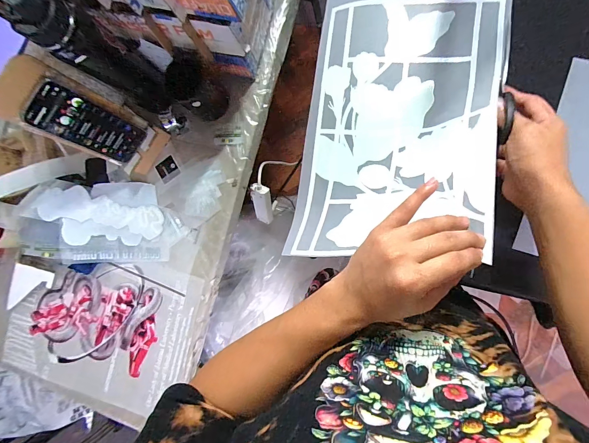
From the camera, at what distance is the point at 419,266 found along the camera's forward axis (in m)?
0.24

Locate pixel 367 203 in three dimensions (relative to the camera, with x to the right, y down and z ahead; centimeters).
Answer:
(9.6, -2.3, 38.9)

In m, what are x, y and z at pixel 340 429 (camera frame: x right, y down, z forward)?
(0.031, 0.139, 0.198)

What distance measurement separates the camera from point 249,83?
61.3cm

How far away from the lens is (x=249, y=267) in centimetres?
84.6

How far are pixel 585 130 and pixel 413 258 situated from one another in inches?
13.33

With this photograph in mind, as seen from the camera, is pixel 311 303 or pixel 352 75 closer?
pixel 311 303

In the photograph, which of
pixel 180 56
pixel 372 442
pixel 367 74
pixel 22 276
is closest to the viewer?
pixel 372 442

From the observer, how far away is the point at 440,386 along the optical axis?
23.9 centimetres

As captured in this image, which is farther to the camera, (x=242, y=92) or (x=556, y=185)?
(x=242, y=92)

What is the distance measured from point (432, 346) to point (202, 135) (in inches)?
21.55

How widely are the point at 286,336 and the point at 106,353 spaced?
58.3cm

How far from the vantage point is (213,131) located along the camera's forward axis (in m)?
0.61

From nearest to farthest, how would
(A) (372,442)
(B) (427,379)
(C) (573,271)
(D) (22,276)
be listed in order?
(A) (372,442), (B) (427,379), (C) (573,271), (D) (22,276)

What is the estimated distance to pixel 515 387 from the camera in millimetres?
218

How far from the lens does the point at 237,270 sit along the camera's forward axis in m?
0.85

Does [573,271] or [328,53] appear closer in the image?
[573,271]

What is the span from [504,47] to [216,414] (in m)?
0.54

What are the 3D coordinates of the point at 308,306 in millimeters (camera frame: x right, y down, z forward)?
(15, 88, 312)

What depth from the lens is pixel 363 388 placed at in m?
0.24

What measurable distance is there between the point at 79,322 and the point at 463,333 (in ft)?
2.56

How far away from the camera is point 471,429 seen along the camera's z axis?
0.19 metres

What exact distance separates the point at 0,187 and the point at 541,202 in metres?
0.94
